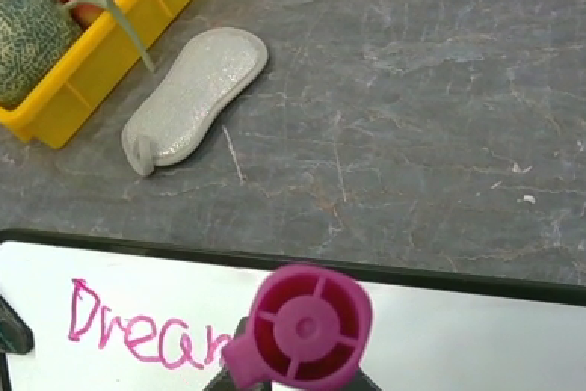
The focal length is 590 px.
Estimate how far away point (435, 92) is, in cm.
43.8
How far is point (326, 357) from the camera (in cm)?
8.4
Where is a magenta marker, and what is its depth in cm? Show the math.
Pixel: (304, 335)
Opposite edges: (246, 325), (368, 332)
Size in the image = √((368 − 246)² + (332 − 325)²) = 122 px
True size ≈ 1.7 cm
Distance = focal length × true size / size in the image = 590 × 1.7 / 122 = 8.2 cm
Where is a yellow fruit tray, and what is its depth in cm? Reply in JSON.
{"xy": [50, 116], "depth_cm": 53.0}
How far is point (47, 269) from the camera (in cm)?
27.5
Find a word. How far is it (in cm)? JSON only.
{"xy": [147, 337], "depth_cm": 25.9}
